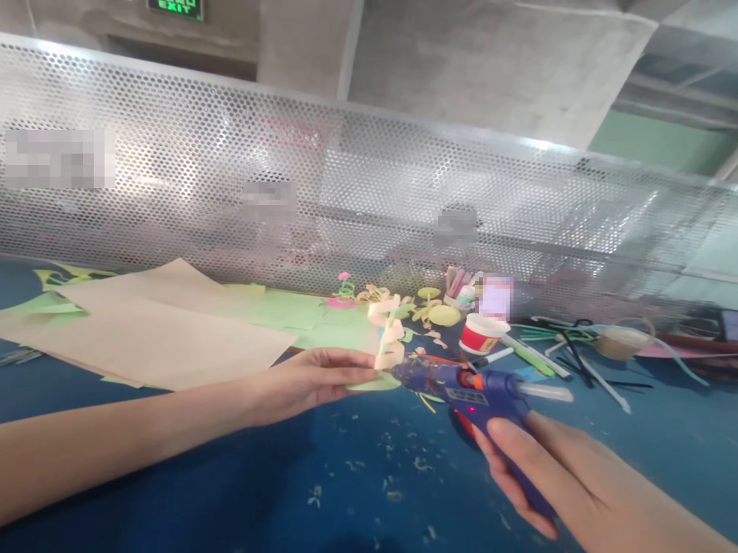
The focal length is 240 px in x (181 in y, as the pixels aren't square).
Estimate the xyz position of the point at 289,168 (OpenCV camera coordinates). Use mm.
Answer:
(-393, -702, 1205)

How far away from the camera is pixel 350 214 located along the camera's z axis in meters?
1.284

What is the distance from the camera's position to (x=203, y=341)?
0.331m

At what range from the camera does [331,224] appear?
4.242ft

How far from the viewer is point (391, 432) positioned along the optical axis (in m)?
0.246

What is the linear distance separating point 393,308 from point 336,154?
1302 mm

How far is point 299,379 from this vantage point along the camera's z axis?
20.6 cm

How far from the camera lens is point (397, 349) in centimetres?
24.6

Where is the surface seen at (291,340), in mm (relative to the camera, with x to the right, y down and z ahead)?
(-116, 128, 363)

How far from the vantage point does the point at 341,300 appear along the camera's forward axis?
1.793 ft

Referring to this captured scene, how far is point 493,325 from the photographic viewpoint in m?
0.406

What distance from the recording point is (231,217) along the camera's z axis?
1.312 meters

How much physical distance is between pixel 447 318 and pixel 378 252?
2.884 feet

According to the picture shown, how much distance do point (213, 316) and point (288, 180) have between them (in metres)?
1.121

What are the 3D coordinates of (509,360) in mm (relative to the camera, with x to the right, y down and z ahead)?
(253, 200, 435)

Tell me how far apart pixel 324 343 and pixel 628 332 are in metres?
0.617

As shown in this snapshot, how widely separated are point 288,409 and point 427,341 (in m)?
0.295
